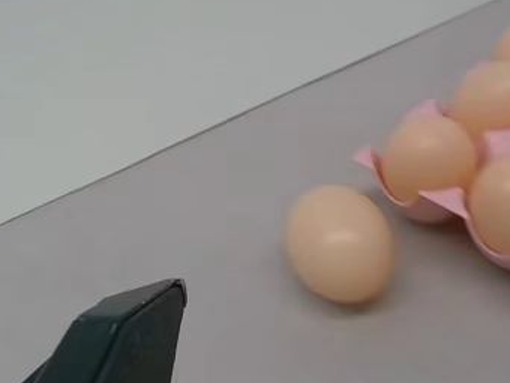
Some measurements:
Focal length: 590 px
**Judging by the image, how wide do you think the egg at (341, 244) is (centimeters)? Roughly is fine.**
4 cm.

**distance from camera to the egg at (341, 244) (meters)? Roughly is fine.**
0.20 m.

